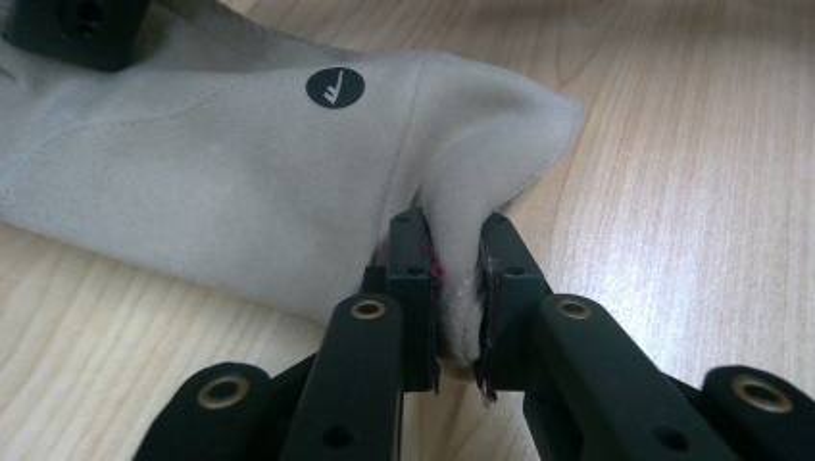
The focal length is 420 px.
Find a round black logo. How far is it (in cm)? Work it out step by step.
Location: (335, 87)
Opposite edges: (306, 88), (364, 88)
Apparent span = 364 - 306 = 58 px
Actual span ≈ 1.8 cm
Distance from the camera = focal length × actual span / apparent span = 420 × 1.8 / 58 = 13.0 cm
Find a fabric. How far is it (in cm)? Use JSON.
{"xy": [227, 179], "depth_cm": 11.6}
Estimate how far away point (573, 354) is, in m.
0.06
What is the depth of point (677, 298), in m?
0.11
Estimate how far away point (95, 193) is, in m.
0.11
